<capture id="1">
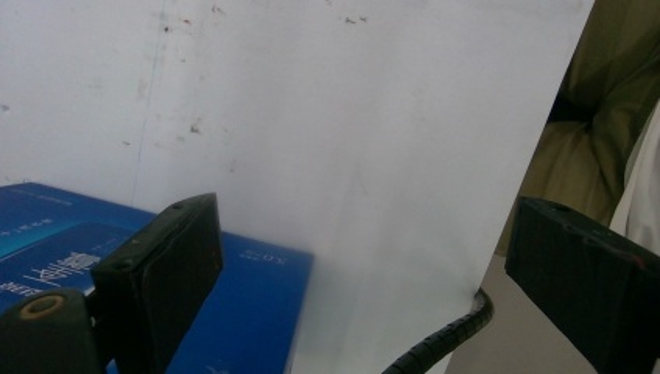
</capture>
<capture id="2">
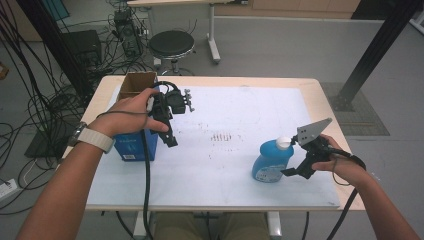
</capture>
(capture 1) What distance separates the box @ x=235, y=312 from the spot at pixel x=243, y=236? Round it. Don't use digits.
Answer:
ten centimetres
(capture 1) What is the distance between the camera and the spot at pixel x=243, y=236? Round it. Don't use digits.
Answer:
twenty-eight centimetres
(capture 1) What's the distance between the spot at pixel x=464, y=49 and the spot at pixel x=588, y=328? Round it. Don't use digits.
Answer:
twenty-two centimetres
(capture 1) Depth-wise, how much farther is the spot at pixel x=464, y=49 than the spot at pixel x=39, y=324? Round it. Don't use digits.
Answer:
nineteen centimetres
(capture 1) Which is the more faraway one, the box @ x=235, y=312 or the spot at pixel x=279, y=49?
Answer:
the spot at pixel x=279, y=49
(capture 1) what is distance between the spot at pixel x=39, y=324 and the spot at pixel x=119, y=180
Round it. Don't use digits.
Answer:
twenty-six centimetres
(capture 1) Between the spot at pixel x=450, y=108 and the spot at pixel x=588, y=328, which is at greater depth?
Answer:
the spot at pixel x=450, y=108
